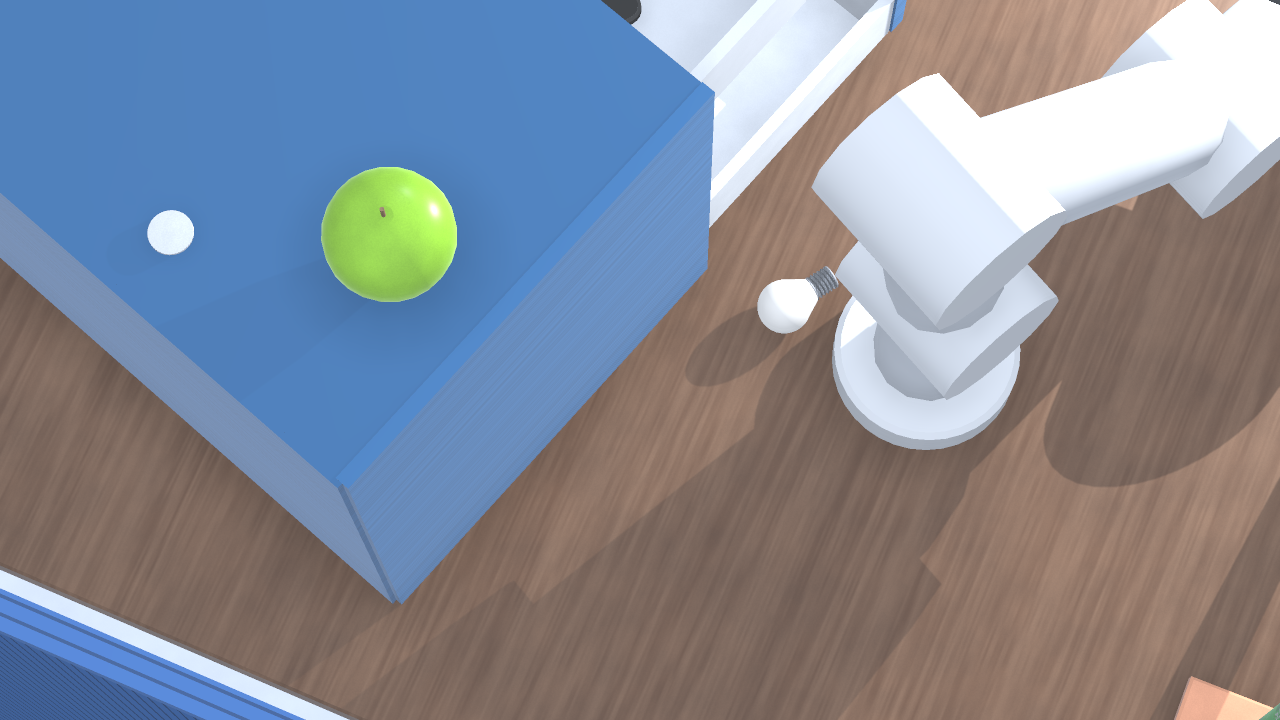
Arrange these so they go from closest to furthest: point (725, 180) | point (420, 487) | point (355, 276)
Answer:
point (355, 276)
point (420, 487)
point (725, 180)

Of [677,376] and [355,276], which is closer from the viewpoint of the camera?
[355,276]

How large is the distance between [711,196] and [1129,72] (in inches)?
12.30

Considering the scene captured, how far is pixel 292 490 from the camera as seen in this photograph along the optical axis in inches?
71.02

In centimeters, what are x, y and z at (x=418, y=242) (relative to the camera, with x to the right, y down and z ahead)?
(-11.8, -6.2, 157.7)

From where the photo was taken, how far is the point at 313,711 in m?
2.801

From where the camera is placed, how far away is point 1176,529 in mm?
1935

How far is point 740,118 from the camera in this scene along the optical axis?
200.0cm

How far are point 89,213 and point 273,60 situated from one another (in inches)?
5.28

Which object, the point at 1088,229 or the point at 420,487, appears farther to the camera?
the point at 1088,229

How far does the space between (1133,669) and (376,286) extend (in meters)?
0.610

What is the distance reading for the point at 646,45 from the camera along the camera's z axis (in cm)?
167.1

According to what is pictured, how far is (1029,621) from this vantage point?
192.0cm

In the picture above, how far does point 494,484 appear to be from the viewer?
1905 mm

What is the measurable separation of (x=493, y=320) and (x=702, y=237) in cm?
30.6

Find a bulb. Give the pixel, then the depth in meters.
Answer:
[793,300], 1.943 meters

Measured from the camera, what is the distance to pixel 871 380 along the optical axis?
1.928 metres

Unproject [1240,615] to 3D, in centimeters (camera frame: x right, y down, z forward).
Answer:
(38.8, 16.5, 192.0)
